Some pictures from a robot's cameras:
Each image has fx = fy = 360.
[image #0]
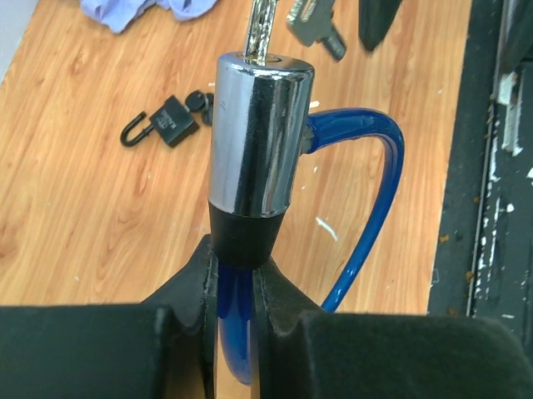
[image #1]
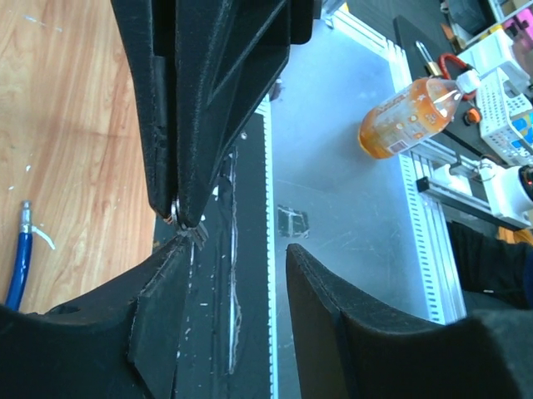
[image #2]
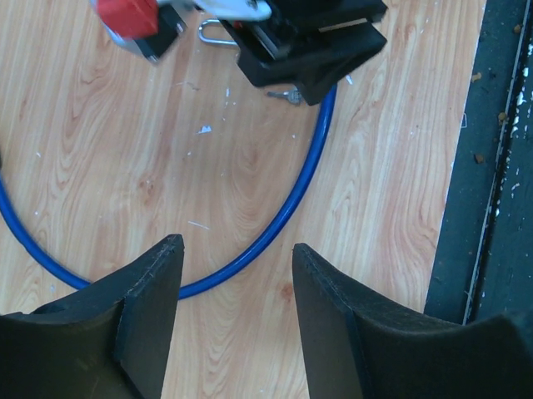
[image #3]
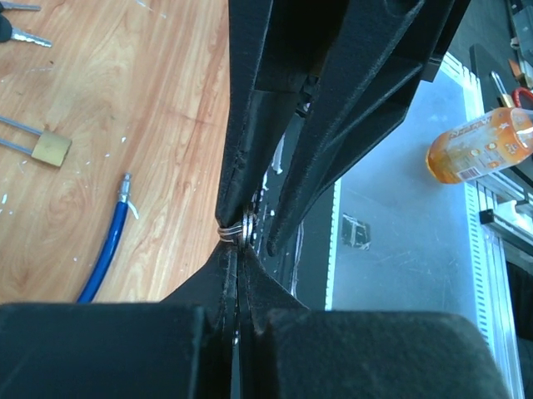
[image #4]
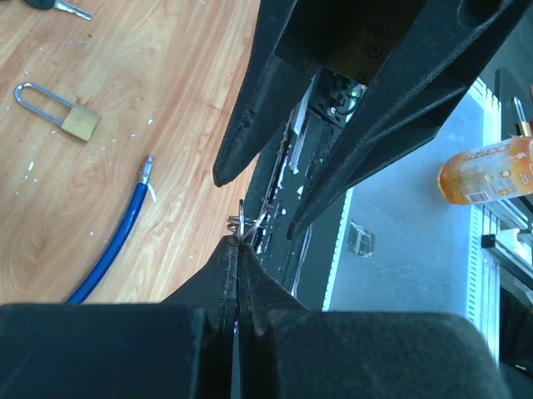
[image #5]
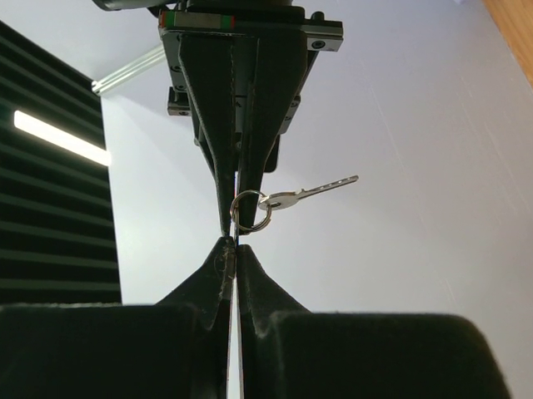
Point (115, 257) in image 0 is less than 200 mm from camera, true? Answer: nope
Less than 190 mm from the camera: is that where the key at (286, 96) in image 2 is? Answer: nope
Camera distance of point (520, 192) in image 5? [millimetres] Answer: I'd estimate 621 mm.
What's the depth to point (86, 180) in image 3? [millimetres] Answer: It's roughly 336 mm from the lens.
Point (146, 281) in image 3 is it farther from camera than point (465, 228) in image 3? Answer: nope
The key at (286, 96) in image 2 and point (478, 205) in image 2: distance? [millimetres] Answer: approx 195 mm
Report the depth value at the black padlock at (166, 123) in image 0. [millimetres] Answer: It's about 460 mm away.
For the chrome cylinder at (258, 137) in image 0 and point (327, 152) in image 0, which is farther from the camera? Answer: The farther one is point (327, 152) in image 0.
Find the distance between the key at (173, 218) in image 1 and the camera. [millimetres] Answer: Looks like 110 mm.
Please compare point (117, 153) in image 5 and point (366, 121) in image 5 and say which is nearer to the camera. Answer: Point (366, 121) in image 5 is closer to the camera.
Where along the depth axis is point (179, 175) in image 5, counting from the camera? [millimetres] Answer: The camera is 840 mm from point (179, 175) in image 5.
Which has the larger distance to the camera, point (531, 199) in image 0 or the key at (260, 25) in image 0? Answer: It would be point (531, 199) in image 0.
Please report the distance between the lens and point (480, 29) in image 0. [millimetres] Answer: I'd estimate 442 mm.
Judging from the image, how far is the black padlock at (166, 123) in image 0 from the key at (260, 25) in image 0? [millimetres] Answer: That's roughly 398 mm.
